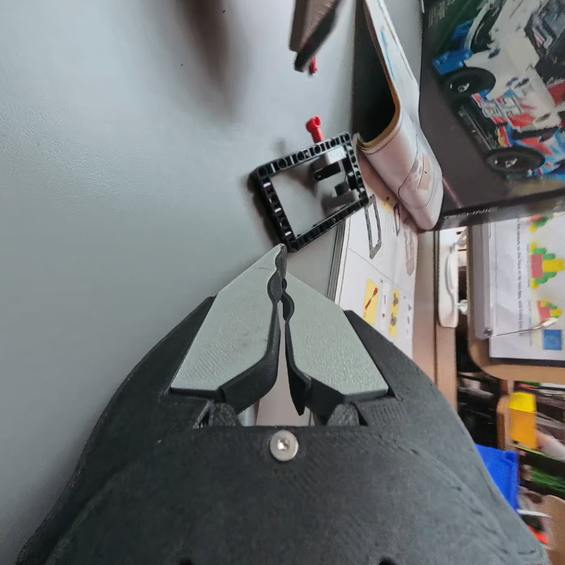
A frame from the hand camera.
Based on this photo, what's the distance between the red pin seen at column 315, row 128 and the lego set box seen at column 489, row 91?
350 millimeters
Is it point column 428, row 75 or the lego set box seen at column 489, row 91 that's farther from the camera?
point column 428, row 75
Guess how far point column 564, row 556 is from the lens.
1121 millimeters
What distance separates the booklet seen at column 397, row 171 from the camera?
235 millimeters
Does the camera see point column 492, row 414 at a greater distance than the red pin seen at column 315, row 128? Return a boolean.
true
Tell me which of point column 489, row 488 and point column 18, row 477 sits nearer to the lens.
point column 489, row 488
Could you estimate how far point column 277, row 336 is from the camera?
87 millimeters
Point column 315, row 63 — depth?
185 millimeters
